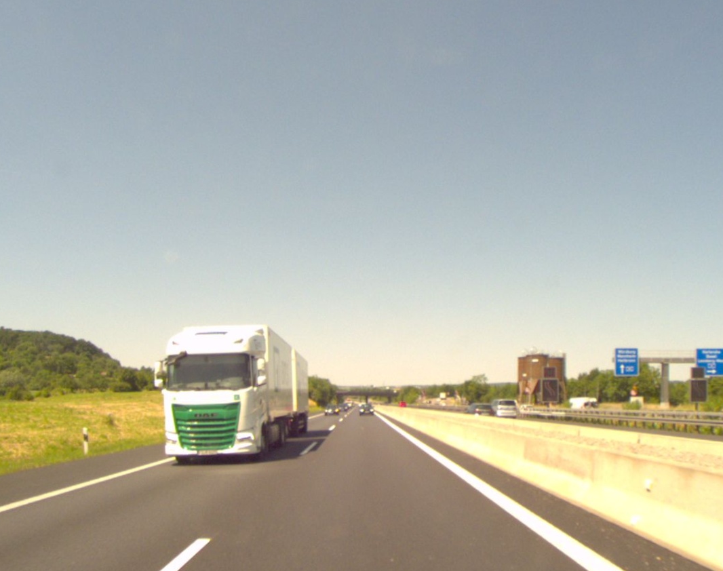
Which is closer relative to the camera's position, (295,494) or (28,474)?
(295,494)

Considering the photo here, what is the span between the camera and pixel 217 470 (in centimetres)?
1522

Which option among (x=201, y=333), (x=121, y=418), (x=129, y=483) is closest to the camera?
(x=129, y=483)

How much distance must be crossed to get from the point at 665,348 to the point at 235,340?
7440cm

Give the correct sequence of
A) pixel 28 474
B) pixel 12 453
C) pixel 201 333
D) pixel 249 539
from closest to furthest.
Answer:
pixel 249 539 < pixel 28 474 < pixel 201 333 < pixel 12 453

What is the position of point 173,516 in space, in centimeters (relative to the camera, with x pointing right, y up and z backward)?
(-288, -349, -889)

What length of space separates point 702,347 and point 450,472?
75.8m

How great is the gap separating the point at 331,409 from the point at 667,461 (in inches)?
2740

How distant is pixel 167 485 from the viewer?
12.7 metres

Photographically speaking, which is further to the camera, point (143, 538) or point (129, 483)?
point (129, 483)

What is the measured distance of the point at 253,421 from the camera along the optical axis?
16053 mm

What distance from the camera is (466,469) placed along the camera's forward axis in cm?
1387

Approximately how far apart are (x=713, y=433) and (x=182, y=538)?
33.2 meters

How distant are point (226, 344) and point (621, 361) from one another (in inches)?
2793

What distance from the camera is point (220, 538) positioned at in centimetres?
731

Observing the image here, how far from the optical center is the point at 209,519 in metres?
8.58

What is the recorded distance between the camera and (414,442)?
23395mm

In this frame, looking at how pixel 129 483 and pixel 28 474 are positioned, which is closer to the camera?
pixel 129 483

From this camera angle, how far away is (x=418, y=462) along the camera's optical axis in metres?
15.7

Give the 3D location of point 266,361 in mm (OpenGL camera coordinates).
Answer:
(-2922, -2356, -18681)

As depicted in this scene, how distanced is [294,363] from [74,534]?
19793 millimetres

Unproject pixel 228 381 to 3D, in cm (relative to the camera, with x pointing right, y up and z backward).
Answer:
(-405, -293, -1839)

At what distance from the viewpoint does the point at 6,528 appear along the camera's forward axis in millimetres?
8362
